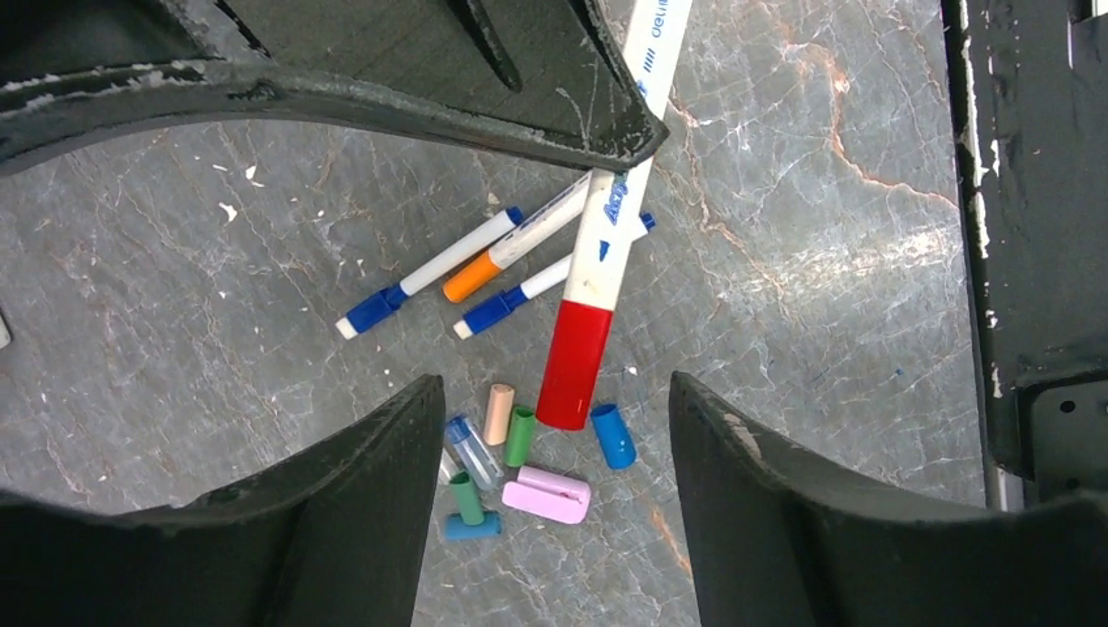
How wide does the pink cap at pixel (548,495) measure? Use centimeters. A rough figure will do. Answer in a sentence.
The pink cap at pixel (548,495) is approximately 2 centimeters in width.
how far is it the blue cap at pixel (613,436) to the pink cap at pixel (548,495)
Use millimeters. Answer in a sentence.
The distance separating the blue cap at pixel (613,436) and the pink cap at pixel (548,495) is roughly 48 millimeters.
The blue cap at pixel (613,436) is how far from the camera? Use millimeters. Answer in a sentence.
Along the camera's viewing axis, the blue cap at pixel (613,436) is 284 millimeters out.
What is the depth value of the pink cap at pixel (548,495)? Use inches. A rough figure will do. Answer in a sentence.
The camera sees the pink cap at pixel (548,495) at a depth of 12 inches.
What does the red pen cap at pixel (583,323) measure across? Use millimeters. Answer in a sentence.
A gripper closing on the red pen cap at pixel (583,323) needs an opening of about 12 millimeters.
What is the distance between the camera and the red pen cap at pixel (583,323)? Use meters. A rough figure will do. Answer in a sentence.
The distance from the camera to the red pen cap at pixel (583,323) is 0.13 meters.
